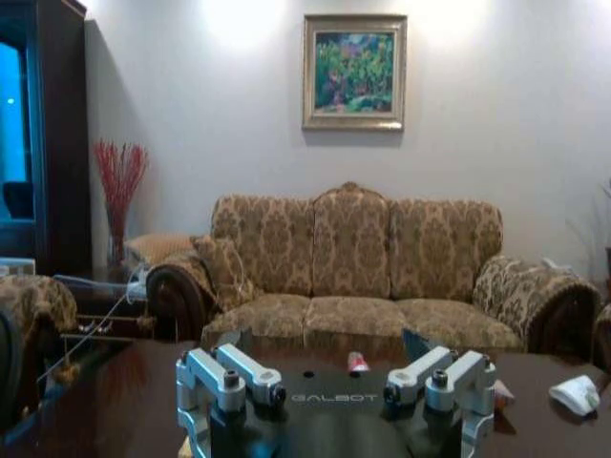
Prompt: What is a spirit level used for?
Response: A spirit level is used to check whether a surface is perfectly horizontal or vertical.

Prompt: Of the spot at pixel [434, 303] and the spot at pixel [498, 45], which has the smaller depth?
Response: The spot at pixel [434, 303].

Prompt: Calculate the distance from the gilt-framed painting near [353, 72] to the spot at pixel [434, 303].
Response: 1.44 meters.

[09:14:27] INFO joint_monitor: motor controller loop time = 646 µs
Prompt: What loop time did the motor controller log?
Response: The logged loop time was 646 µs.

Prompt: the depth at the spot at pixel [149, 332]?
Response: 1.69 meters.

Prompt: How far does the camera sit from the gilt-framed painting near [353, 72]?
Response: 2.42 meters.

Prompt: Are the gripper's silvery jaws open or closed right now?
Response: Open, spread wide apart

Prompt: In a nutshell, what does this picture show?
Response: It shows a living room with an ornate patterned sofa and a dark shiny table, seen from behind a robot gripper.

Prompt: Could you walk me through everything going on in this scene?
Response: A patterned brown and gold sofa with dark wooden arms stands against a pale wall, beneath a framed painting of greenery. A glossy dark table in front of it holds a few small items, including something white on the right, while a vase of red stems and a dark cabinet stand to the left. The silvery jaws of a gripper reach in at the bottom of the view.

